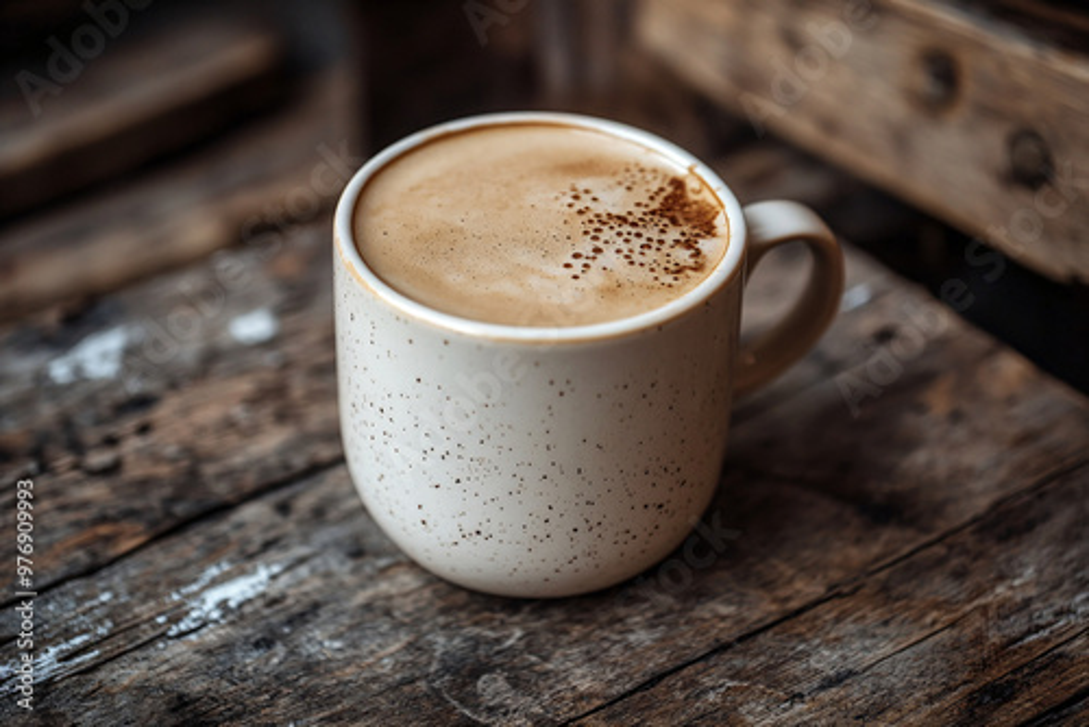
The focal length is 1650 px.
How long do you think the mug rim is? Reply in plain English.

Somewhere around 8.2cm.

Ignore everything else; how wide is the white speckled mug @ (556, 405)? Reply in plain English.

About 10.5cm, judging by the image.

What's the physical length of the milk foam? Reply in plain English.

Estimated 7.9cm.

